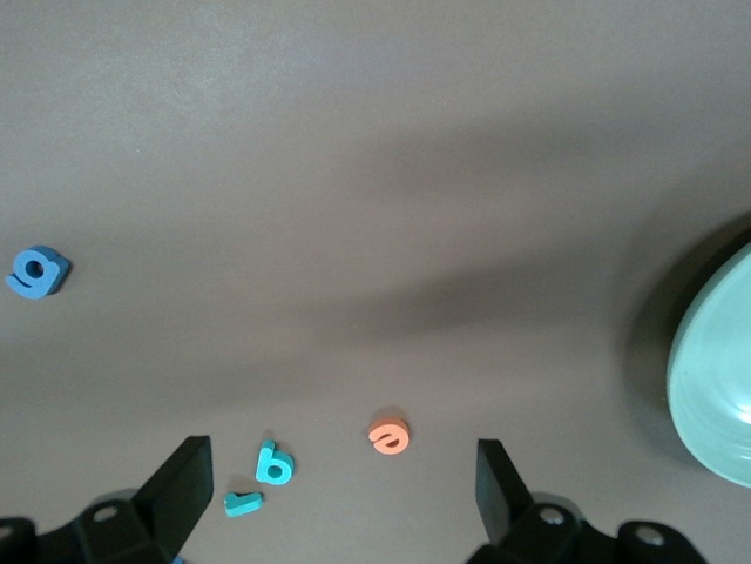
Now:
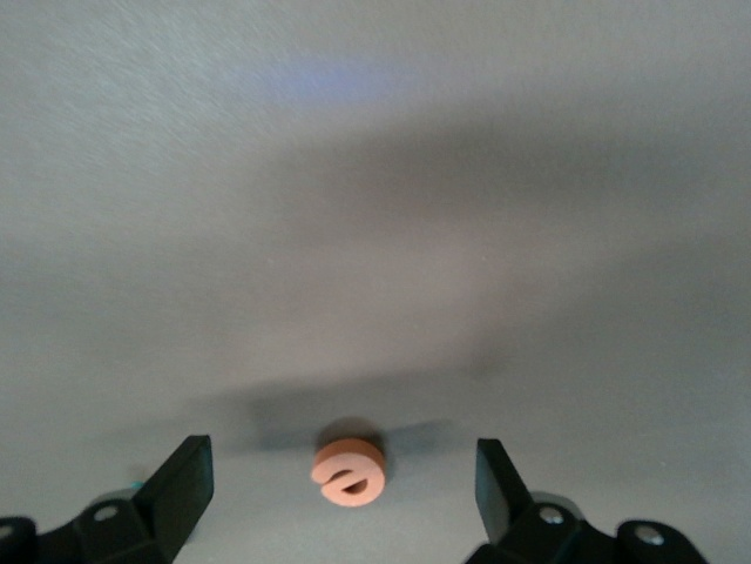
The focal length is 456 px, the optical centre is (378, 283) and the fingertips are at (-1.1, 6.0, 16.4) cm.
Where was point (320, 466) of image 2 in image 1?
[373, 432]
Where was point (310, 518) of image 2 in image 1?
[363, 461]
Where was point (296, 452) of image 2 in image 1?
[357, 419]
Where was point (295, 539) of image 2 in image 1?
[353, 474]
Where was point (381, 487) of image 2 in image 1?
[407, 443]
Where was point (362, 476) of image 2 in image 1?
[396, 437]
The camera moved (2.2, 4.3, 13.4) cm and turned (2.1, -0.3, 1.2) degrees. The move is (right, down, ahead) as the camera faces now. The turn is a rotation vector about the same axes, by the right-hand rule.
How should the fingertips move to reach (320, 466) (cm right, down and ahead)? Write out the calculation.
Match in image 1: (373, 432)
Lens distortion: small
With the camera's turn undone = (373, 432) rotated by (-2.1, 0.3, -1.2) degrees = (379, 451)
Disparity in x = 379 - 320 = 59 px
Pixels from centre = 379 - 378 = 1 px
Depth = (focal length × move right - pixels from centre × move ahead) / disparity = (456 × 2.2 - 1 × 13.4) / 59 = (1003.2 - 13.4) / 59 = 989.8 / 59 = 16.8 cm
Right of the camera = (x - centre x) × depth / focal length = (320 - 378) × 16.8 / 456 = -2.1 cm
Down from the camera = (y - centre y) × depth / focal length = (466 - 283) × 16.8 / 456 = 6.7 cm
From the fingertips = (right, down, depth) - fingertips = (-2.1, 6.7, 16.8) - (-1.1, 6.0, 16.4) = (-1.0, 0.7, 0.4) cm
Would closing now pinch that exact spot? yes
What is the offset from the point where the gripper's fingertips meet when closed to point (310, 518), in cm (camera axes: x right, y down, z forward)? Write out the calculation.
Match in image 1: (363, 461)
Lens distortion: small
With the camera's turn undone = (363, 461) rotated by (-2.1, 0.3, -1.2) degrees = (369, 481)
Disparity in x = 369 - 310 = 59 px
Pixels from centre = 369 - 378 = -9 px
Depth = (focal length × move right - pixels from centre × move ahead) / disparity = (456 × 2.2 - (-9) × 13.4) / 59 = (1003.2 - (-120.6)) / 59 = 1123.8 / 59 = 19.0 cm
Right of the camera = (x - centre x) × depth / focal length = (310 - 378) × 19.0 / 456 = -2.8 cm
Down from the camera = (y - centre y) × depth / focal length = (518 - 283) × 19.0 / 456 = 9.8 cm
From the fingertips = (right, down, depth) - fingertips = (-2.8, 9.8, 19.0) - (-1.1, 6.0, 16.4) = (-1.7, 3.8, 2.6) cm
Would closing now pinch that exact spot? no
